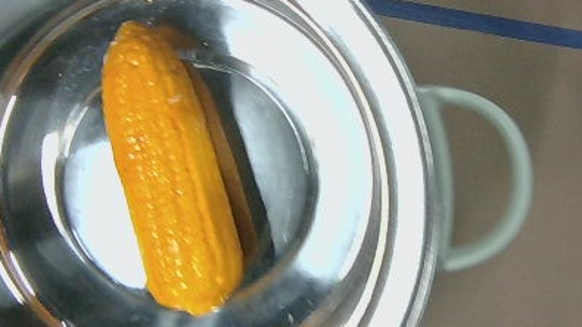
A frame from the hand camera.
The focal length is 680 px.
For the corn, is its width over 30 mm? Return a boolean. -> true
What's the z-distance of the pot from the camera? Reply in plain English. -> Relative to the camera, the pot sits at a depth of 254 mm.
How far apart are the corn @ (170, 171) and the pot @ (397, 168) in real space, point to point? Reply in plain English. -> The estimated distance from the pot to the corn is 108 mm.
Give the depth of the corn relative to the camera. Reply in plain English. -> From the lens, the corn is about 301 mm away.
